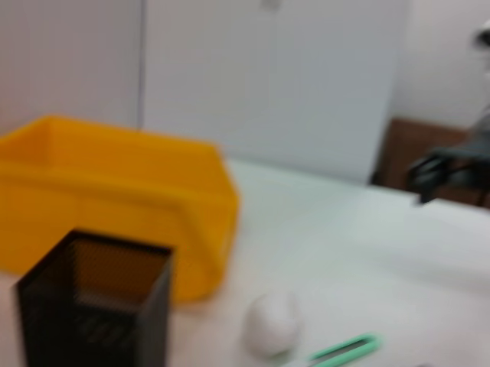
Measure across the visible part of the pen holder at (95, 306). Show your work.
Actual size ≈ 9.4 cm
Edges: (17, 298), (170, 298)
Size in pixels = 170 - 17 = 153 px
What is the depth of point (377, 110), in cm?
73.4
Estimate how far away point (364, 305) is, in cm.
46.9
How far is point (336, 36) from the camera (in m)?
0.70
